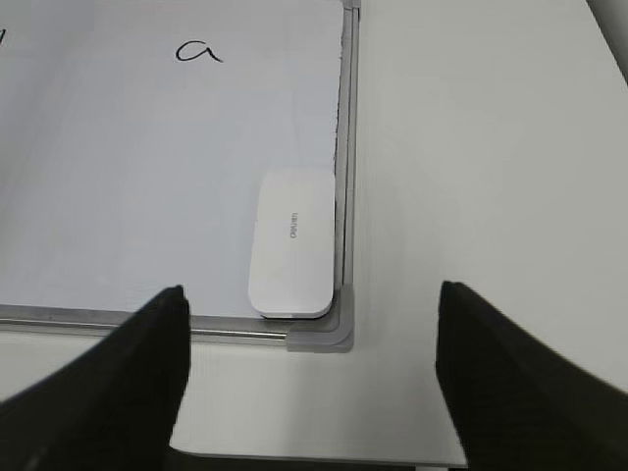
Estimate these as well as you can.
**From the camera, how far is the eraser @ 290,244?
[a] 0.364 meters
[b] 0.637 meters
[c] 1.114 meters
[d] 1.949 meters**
a

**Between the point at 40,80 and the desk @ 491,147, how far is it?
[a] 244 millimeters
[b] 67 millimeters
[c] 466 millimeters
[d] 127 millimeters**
c

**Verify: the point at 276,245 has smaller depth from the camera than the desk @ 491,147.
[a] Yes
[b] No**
a

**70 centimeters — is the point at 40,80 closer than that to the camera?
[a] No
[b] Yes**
b

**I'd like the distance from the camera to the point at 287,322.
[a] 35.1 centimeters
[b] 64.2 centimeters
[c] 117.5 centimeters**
a

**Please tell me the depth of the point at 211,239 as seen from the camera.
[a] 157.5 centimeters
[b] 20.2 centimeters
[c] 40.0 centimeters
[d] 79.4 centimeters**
c

